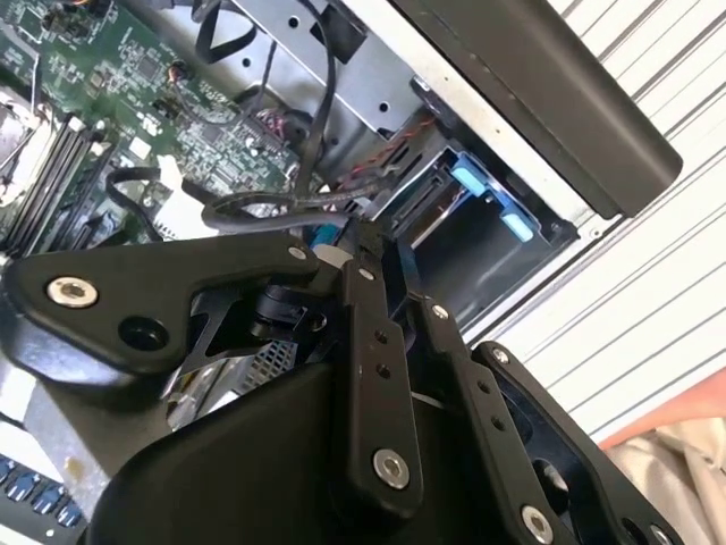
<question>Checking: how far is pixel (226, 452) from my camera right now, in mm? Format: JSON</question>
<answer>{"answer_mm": 63}</answer>
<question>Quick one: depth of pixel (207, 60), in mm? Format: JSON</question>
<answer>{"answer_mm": 257}</answer>
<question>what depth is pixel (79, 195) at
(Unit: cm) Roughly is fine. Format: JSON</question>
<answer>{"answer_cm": 34}</answer>
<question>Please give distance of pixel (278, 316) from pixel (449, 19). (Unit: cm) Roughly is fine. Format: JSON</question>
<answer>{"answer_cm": 12}</answer>
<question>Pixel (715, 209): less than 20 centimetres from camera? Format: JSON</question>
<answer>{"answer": false}</answer>
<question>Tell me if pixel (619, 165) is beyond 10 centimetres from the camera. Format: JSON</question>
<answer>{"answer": true}</answer>
